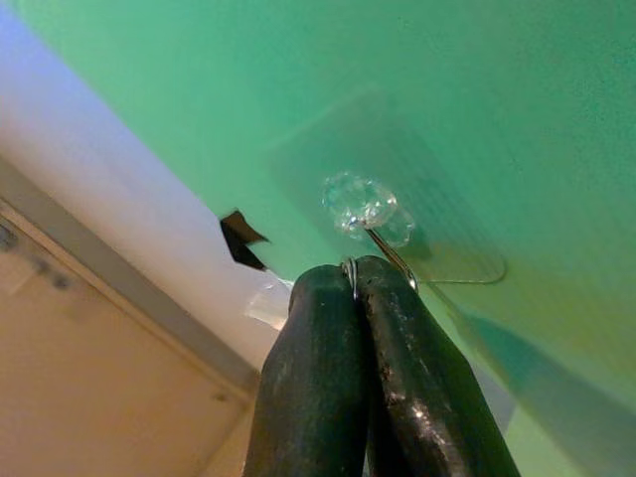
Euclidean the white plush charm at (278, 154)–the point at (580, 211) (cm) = not visible
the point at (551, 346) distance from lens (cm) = 10
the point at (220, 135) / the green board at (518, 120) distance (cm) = 9
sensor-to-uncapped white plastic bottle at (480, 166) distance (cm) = not found
